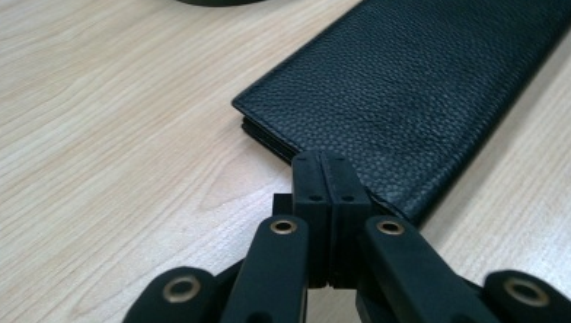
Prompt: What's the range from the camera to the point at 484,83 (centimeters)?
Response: 13.9 cm.

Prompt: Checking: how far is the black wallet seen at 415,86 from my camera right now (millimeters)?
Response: 142 mm.

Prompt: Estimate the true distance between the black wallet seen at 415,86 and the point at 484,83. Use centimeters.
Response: 2.9 cm.

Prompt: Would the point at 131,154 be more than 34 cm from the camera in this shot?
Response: No.

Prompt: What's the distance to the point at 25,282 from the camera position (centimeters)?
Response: 12.5 cm.

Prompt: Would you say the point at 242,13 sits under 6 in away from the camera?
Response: No.

